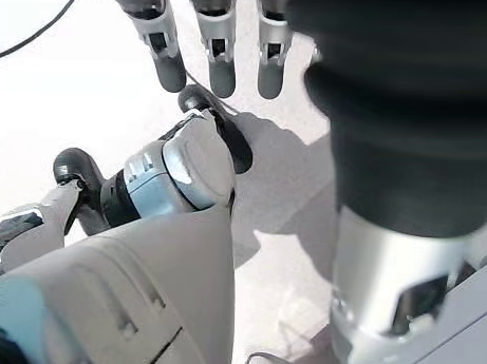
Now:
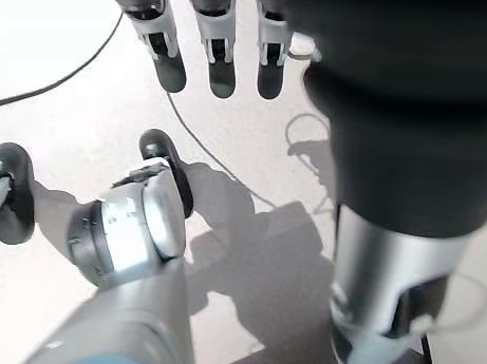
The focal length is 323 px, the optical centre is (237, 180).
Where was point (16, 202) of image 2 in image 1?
[92, 199]
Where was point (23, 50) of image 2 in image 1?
[45, 55]
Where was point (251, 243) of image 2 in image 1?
[325, 170]
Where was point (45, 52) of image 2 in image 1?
[64, 49]
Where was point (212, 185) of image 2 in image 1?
[264, 124]
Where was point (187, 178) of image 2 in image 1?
[237, 127]
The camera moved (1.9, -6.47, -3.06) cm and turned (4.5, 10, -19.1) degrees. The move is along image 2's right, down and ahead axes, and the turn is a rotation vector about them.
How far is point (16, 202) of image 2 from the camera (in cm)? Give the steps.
Match in image 1: (92, 199)
Lens distortion: too large to triangulate
Depth ≈ 58.6 cm
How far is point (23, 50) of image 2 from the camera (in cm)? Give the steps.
Match in image 1: (45, 55)
Lens distortion: too large to triangulate
Depth ≈ 56.5 cm
